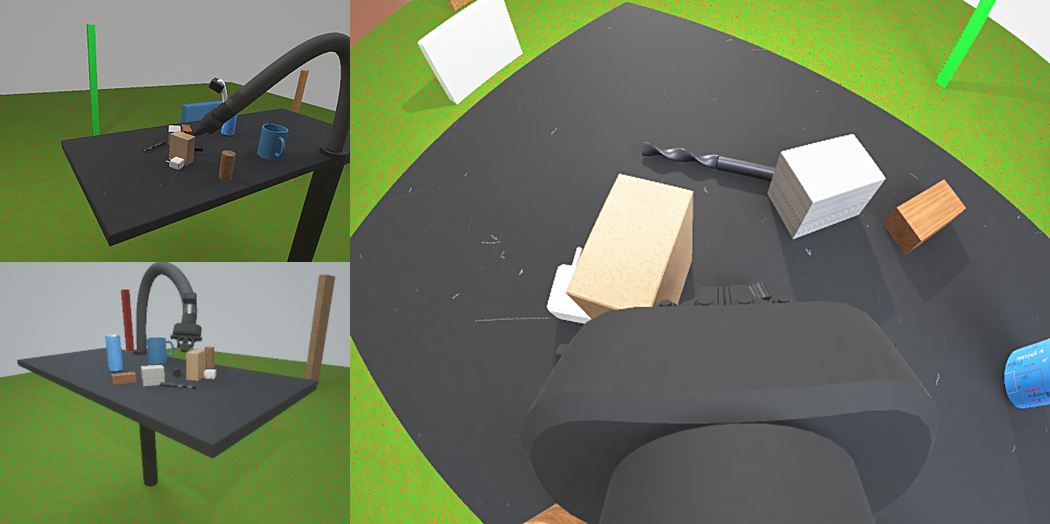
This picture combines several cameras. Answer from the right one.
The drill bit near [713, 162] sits 0.16 m from the gripper's fingertips.
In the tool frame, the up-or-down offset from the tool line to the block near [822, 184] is 0.04 m up.
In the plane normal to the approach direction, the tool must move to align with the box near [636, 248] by 0.04 m left and 0.02 m up.
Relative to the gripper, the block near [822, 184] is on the right.
